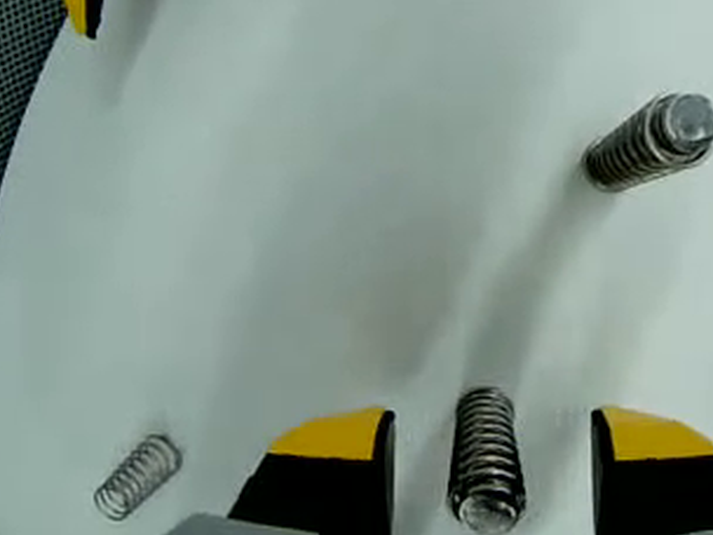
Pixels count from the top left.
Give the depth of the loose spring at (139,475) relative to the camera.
That's 16.1 centimetres.

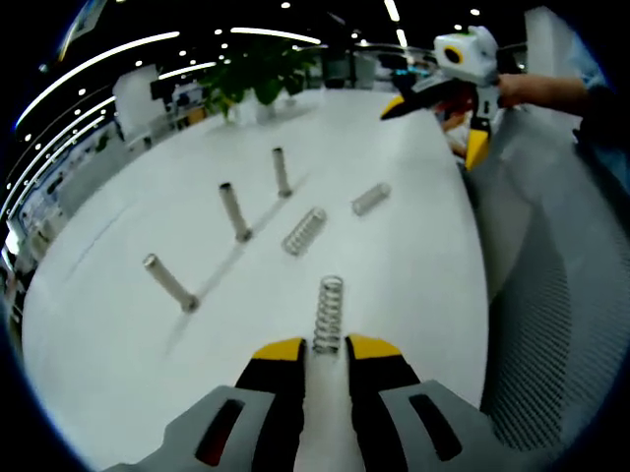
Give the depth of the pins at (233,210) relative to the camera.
That's 16.6 centimetres.

